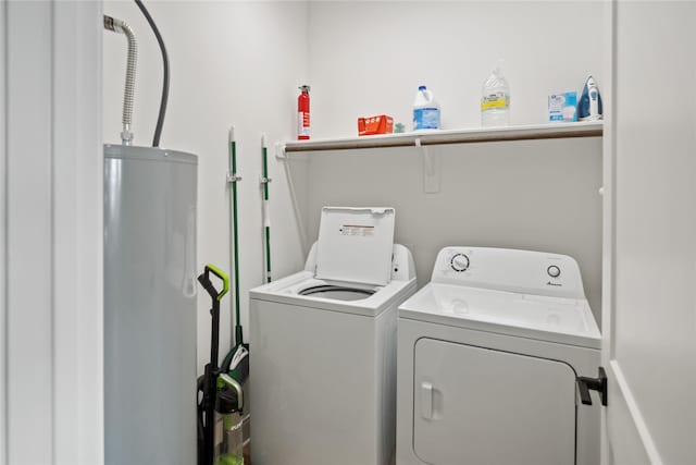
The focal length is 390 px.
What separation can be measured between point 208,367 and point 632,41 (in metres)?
1.69

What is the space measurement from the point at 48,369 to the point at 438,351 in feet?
4.54

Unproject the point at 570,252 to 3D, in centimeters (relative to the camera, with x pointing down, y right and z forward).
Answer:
(10, 114, 202)

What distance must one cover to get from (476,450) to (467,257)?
91cm

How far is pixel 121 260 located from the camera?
904 millimetres

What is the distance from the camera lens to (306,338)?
1788 millimetres

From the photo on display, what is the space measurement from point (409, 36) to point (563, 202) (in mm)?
1294

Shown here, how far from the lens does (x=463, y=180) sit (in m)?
2.25

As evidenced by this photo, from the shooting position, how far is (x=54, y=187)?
43cm

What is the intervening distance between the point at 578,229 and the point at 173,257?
1896 millimetres

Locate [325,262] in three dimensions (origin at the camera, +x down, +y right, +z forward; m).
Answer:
(0.18, -0.13, 2.33)

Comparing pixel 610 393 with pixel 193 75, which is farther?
pixel 193 75

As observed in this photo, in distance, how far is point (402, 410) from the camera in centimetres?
167

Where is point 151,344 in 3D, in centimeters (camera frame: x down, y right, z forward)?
(27, -48, 96)

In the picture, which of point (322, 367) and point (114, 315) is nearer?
point (114, 315)

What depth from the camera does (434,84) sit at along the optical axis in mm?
2291

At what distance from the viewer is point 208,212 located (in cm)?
188

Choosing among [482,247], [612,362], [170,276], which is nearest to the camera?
[612,362]

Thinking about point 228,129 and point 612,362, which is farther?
point 228,129

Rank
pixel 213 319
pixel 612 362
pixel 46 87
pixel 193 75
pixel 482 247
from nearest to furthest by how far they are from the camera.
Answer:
1. pixel 46 87
2. pixel 612 362
3. pixel 213 319
4. pixel 193 75
5. pixel 482 247

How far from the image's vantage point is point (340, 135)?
102 inches

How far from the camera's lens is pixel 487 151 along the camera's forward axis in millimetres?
2182

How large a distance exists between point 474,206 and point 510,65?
77cm
